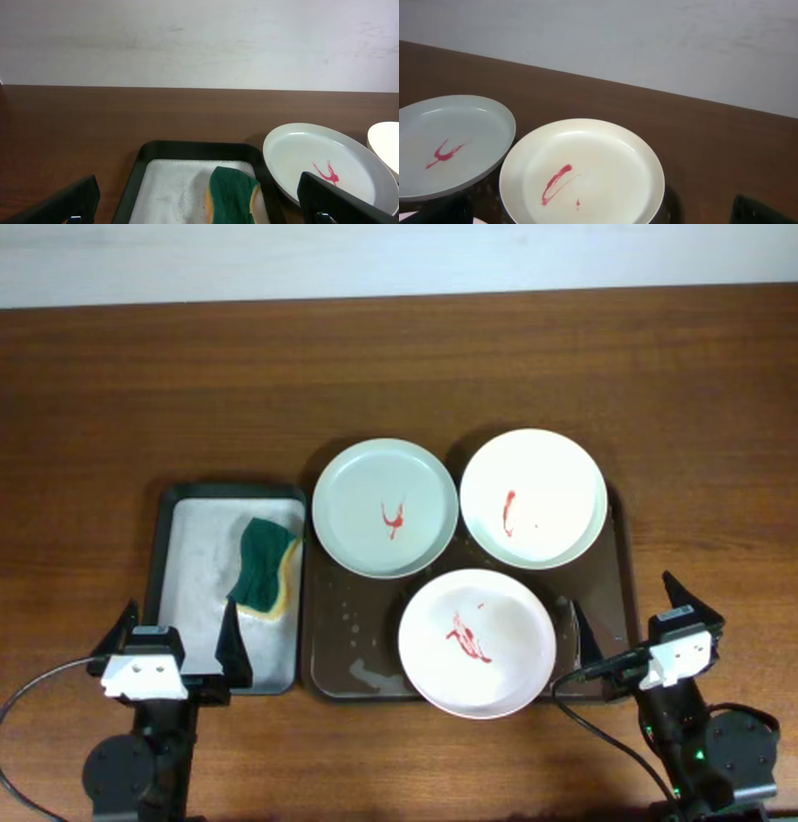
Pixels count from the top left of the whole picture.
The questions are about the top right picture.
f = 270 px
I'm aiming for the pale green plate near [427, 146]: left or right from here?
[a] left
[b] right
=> a
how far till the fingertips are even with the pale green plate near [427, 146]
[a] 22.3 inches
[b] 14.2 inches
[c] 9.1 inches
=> c
